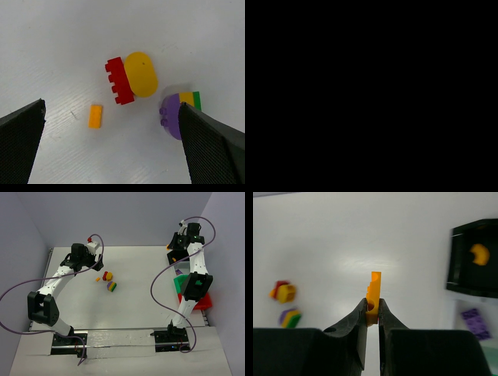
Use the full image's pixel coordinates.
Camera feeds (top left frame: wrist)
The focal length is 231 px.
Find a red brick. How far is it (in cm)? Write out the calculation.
Pixel: (119, 81)
Endpoints: (111, 58), (126, 103)
Size in pixels = sqrt((126 - 111)^2 + (103 - 58)^2) = 47 px
Real size: about 6.3 cm
Distance = focal length * real size / size in pixels = 231 * 6.3 / 47 = 31.0 cm
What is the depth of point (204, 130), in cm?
10.1
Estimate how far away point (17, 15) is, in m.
0.35
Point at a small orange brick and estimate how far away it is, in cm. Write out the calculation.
Pixel: (95, 115)
Endpoints: (94, 127), (96, 105)
Size in pixels = sqrt((96 - 94)^2 + (127 - 105)^2) = 22 px
Real size: about 3.2 cm
Distance = focal length * real size / size in pixels = 231 * 3.2 / 22 = 33.6 cm
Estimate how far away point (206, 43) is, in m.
0.36
